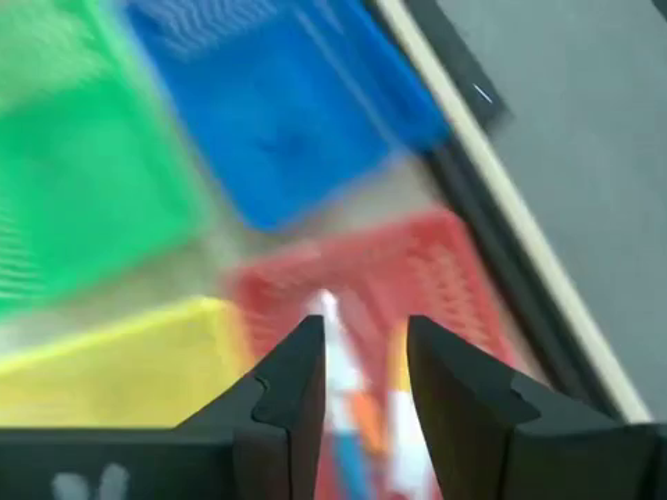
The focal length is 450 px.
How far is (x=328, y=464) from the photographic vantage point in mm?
217

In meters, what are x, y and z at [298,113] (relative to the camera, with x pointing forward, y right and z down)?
(0.281, -0.022, -0.085)

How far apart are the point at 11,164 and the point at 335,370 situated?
0.220m

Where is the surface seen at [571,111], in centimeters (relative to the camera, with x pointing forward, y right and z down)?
(126.0, 65.9, -38.3)

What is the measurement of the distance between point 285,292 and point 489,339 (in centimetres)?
10.3

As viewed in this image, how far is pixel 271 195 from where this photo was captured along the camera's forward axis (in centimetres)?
26.6

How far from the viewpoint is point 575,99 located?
1.273 m

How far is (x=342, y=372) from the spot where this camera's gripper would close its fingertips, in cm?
13.6

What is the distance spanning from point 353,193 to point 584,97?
1.280m

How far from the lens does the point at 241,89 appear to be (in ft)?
0.923

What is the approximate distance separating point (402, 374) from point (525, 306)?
0.079 meters

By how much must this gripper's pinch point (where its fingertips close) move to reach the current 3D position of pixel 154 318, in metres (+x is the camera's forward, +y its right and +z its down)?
(0.080, -0.084, 0.010)

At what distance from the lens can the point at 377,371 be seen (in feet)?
0.792

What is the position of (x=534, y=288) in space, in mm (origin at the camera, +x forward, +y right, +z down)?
(256, 113, 22)

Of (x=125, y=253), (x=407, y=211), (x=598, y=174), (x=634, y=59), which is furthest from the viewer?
(x=634, y=59)

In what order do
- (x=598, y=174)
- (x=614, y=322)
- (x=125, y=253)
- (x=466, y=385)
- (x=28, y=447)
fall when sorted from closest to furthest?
(x=28, y=447) → (x=466, y=385) → (x=125, y=253) → (x=614, y=322) → (x=598, y=174)

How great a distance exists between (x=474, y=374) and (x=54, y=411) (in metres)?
0.232

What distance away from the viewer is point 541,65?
1293 millimetres

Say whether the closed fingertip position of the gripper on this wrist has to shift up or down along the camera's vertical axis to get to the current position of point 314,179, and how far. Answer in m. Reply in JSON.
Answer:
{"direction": "up", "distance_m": 0.061}

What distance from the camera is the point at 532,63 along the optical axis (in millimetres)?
1294

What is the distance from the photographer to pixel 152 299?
24.8 cm

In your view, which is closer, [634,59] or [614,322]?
[614,322]

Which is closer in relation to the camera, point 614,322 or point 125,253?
point 125,253

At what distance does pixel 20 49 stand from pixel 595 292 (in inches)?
48.11

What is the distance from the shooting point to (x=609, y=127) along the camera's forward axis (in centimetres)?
125.8

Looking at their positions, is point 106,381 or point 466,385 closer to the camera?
point 466,385

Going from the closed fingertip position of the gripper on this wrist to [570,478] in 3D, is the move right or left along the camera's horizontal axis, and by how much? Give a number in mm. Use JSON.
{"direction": "right", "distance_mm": 17}
